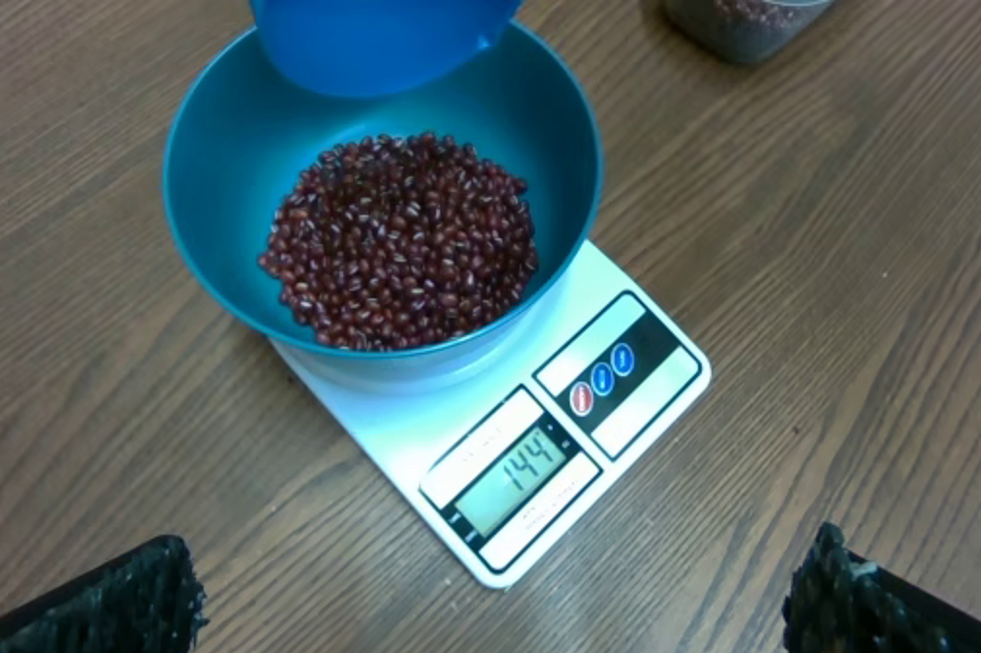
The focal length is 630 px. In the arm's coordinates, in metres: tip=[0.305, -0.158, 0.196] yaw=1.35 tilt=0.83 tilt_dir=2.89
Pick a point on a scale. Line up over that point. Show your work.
Scale: pixel (631, 359)
Going straight down, the gripper lands at: (488, 587)
Gap right in the picture ~ 0.068 m
Gap up in the picture ~ 0.105 m
Picture right, in the arm's axes = (cos(yaw), sin(yaw)) = (cos(1.35), sin(1.35)) = (0.219, 0.976)
Picture up, in the arm's axes = (-sin(yaw), cos(yaw)) = (-0.976, 0.219)
Move = gap right * picture right + gap up * picture up = 0.068 * (0.219, 0.976) + 0.105 * (-0.976, 0.219) = (-0.088, 0.089) m
Target = tip + move = (0.305, -0.158) + (-0.088, 0.089) = (0.217, -0.069) m
Length of the move = sqrt((-0.088)**2 + 0.089**2) = 0.125 m
Lined up before moving (within 0.02 m)? 0.125 >= 0.02, so no
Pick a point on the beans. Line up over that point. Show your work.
Beans: pixel (398, 233)
Going straight down, the gripper lands at: (488, 587)
Gap right in the picture ~ -0.042 m
Gap up in the picture ~ 0.146 m
Picture right, in the arm's axes = (cos(yaw), sin(yaw)) = (cos(1.35), sin(1.35)) = (0.219, 0.976)
Picture up, in the arm's axes = (-sin(yaw), cos(yaw)) = (-0.976, 0.219)
Move = gap right * picture right + gap up * picture up = -0.042 * (0.219, 0.976) + 0.146 * (-0.976, 0.219) = (-0.152, -0.009) m
Target = tip + move = (0.305, -0.158) + (-0.152, -0.009) = (0.153, -0.167) m
Length of the move = sqrt((-0.152)**2 + (-0.009)**2) = 0.152 m
Lined up before moving (within 0.02 m)? 0.152 >= 0.02, so no
